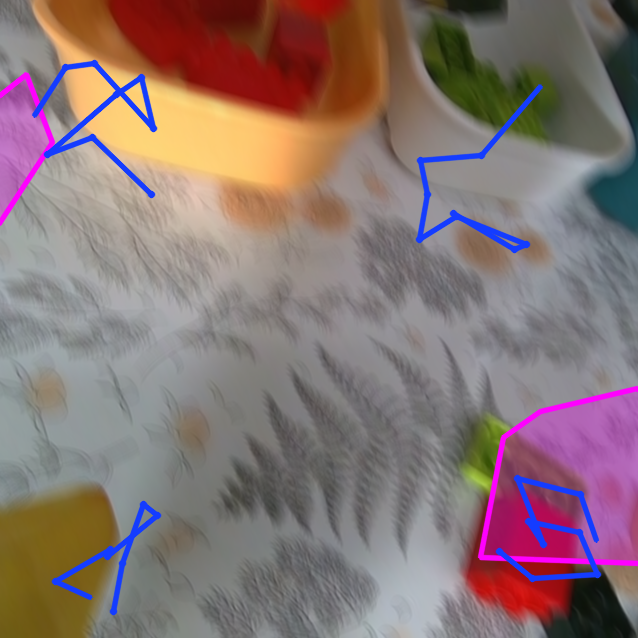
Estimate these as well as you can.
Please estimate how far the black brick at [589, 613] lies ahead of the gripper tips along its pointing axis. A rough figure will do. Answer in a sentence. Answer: Ignoring sideways offset, the black brick at [589, 613] is ahead of the fingertips along the tool axis by 76 millimeters.
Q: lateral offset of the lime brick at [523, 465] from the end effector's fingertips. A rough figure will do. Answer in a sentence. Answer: The side-to-side move that centers the gripper on the lime brick at [523, 465] is 78 millimeters right.
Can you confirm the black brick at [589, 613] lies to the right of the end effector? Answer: yep
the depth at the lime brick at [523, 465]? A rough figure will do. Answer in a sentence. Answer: In camera coordinates, the lime brick at [523, 465] has a depth of 256 millimeters.
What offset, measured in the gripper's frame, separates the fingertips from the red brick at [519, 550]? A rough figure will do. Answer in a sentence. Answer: The move that takes the tool tip to the red brick at [519, 550], in its own frame, is 64 millimeters right, 108 millimeters down and 81 millimeters forward.
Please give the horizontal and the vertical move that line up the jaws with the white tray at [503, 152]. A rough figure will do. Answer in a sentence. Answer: You point straight at the white tray at [503, 152] after moving 80 millimeters right and 29 millimeters up.
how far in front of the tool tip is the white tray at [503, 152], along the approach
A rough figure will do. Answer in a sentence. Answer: In the gripper's forward direction, the gap from the tips to the white tray at [503, 152] measures 243 millimeters.
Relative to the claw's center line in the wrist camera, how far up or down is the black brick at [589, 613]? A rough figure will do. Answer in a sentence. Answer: The up/down move of the end effector in its own frame that lines it up with the black brick at [589, 613] is 141 millimeters down.
